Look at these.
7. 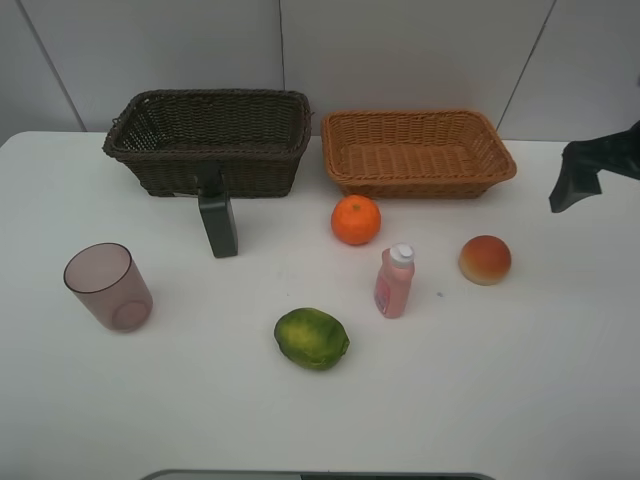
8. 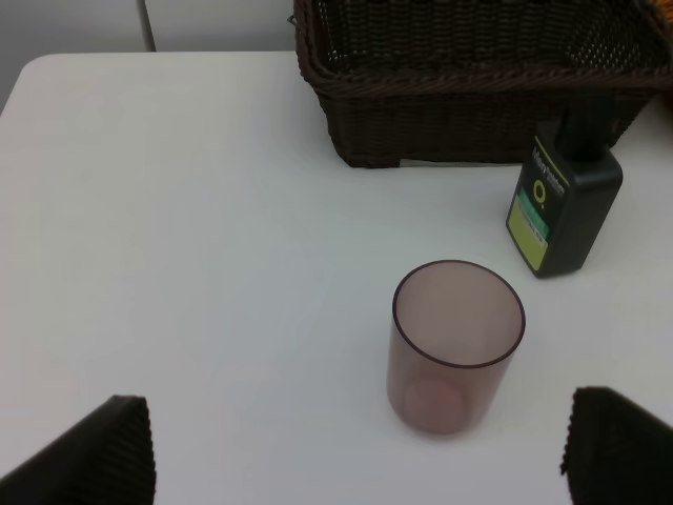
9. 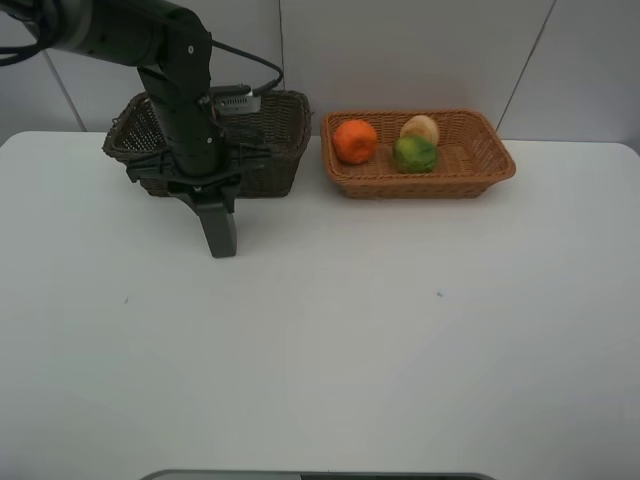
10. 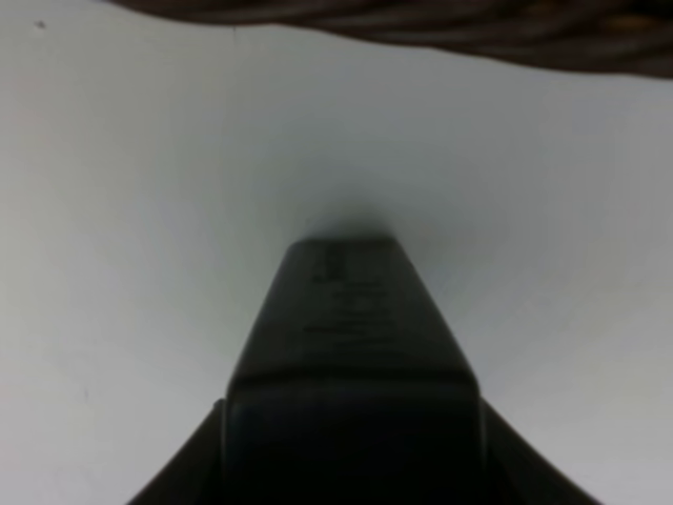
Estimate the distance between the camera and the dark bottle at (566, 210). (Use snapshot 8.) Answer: Approx. 40.5 cm.
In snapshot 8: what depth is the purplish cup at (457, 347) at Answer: Approx. 39.6 cm.
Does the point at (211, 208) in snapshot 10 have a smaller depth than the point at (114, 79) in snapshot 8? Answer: Yes.
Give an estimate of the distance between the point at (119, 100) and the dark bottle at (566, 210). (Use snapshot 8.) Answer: Approx. 40.8 cm.
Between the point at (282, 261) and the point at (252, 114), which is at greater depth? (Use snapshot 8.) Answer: The point at (252, 114).
